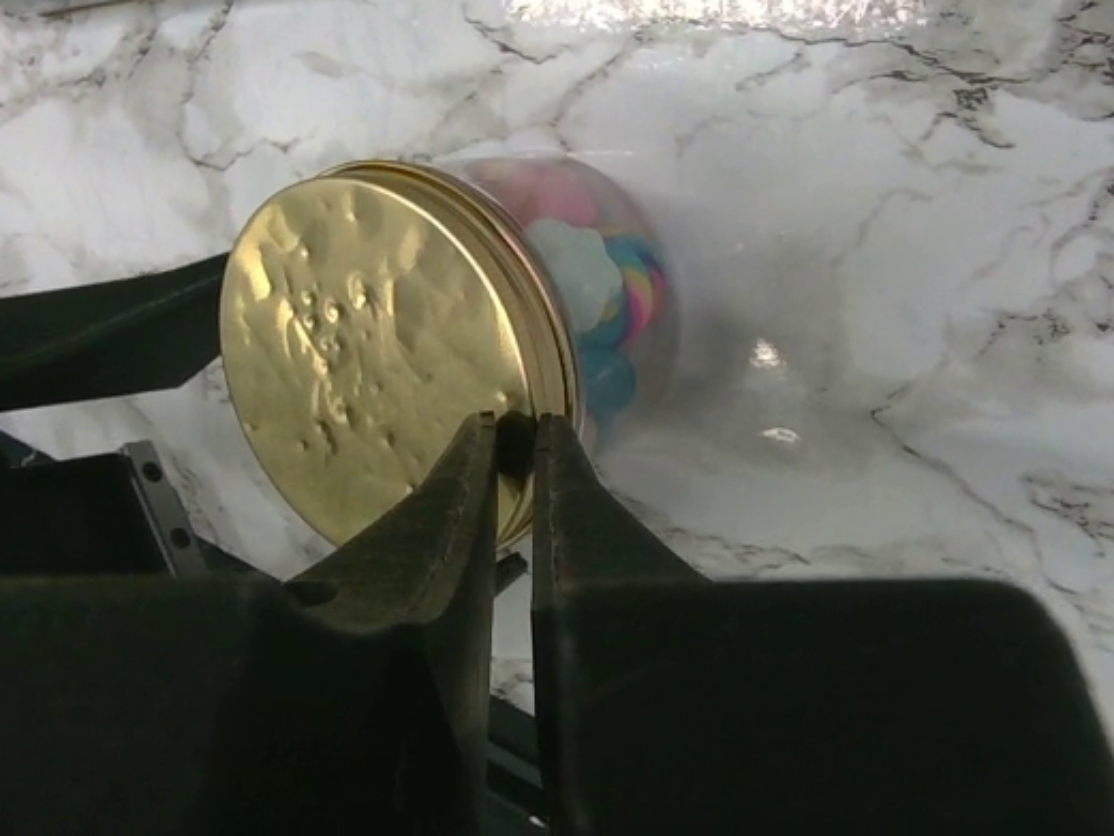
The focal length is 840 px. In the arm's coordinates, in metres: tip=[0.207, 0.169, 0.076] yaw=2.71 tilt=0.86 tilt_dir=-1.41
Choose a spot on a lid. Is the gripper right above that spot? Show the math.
Lid: pixel (385, 313)
Going straight down, the gripper lands at: (624, 388)
Offset right in the image ≈ -0.028 m
Offset up in the image ≈ 0.020 m
Image right, in the arm's axes = (cos(yaw), sin(yaw)) = (cos(2.71), sin(2.71)) = (-0.908, 0.418)
Image up, in the arm's axes = (-sin(yaw), cos(yaw)) = (-0.418, -0.908)
Move = offset right × image right + offset up × image up = -0.028 × (-0.908, 0.418) + 0.020 × (-0.418, -0.908) = (0.017, -0.030) m
Goal = tip + move = (0.207, 0.169) + (0.017, -0.030) = (0.224, 0.139) m
Distance to move = √(0.017² + (-0.030)²) = 0.034 m
Lined up (within 0.02 m)? 0.034 ≥ 0.02, so no
